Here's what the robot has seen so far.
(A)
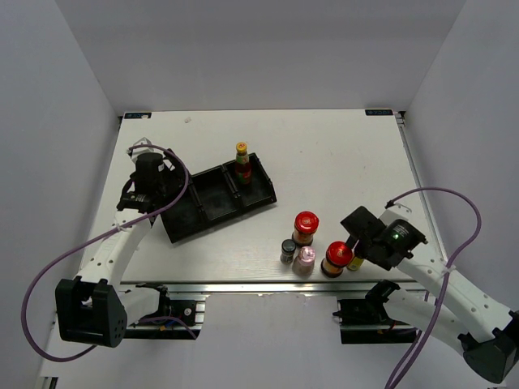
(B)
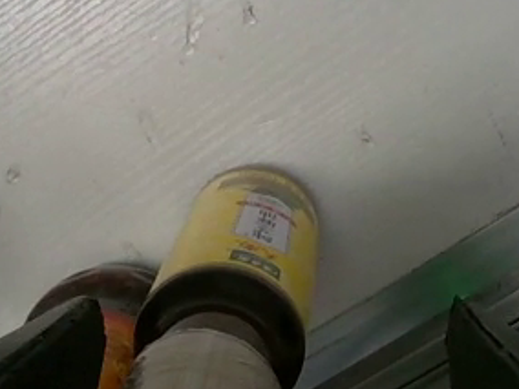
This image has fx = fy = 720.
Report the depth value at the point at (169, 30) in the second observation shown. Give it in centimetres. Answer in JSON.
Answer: {"answer_cm": 24.0}
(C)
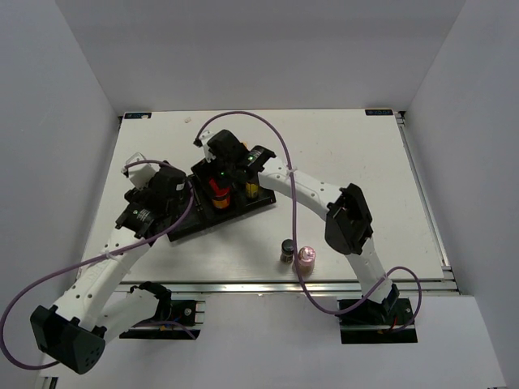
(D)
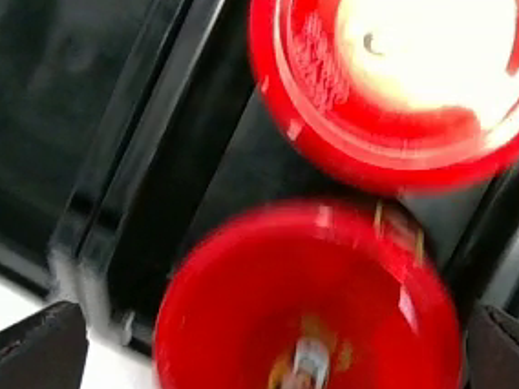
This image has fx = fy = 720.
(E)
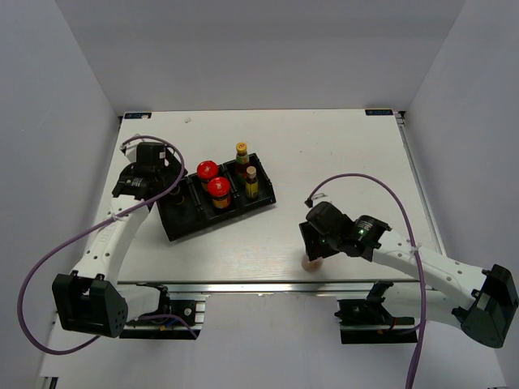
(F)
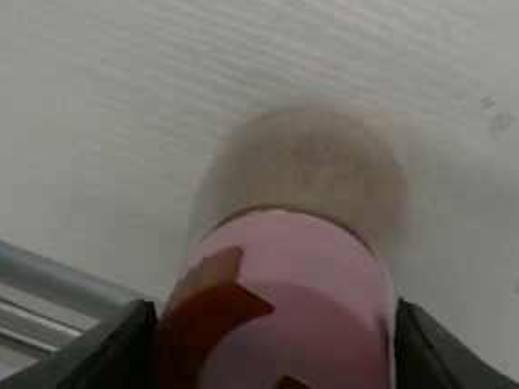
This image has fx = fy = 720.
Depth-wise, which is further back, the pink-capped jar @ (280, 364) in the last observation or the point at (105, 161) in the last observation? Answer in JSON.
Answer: {"answer": "point at (105, 161) in the last observation"}
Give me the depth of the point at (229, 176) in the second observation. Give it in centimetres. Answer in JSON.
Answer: {"answer_cm": 23.6}
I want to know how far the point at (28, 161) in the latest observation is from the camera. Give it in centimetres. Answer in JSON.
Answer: {"answer_cm": 24.0}
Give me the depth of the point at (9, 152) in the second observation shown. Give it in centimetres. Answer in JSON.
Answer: {"answer_cm": 25.3}
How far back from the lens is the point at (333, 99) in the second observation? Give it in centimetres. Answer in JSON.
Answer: {"answer_cm": 24.1}
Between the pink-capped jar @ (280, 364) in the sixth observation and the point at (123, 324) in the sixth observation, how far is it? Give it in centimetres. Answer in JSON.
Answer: {"answer_cm": 2.9}
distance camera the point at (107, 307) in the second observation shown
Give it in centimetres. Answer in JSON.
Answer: {"answer_cm": 22.6}
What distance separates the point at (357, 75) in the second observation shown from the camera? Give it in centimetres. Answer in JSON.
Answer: {"answer_cm": 23.9}
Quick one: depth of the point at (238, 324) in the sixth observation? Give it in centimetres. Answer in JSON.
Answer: {"answer_cm": 12.9}
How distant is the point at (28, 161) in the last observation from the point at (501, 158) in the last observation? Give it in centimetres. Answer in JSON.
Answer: {"answer_cm": 15.2}
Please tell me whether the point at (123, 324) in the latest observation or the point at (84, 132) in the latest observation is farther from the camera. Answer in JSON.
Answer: {"answer": "point at (84, 132) in the latest observation"}
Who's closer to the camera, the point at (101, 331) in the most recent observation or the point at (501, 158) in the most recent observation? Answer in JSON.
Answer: {"answer": "point at (101, 331) in the most recent observation"}
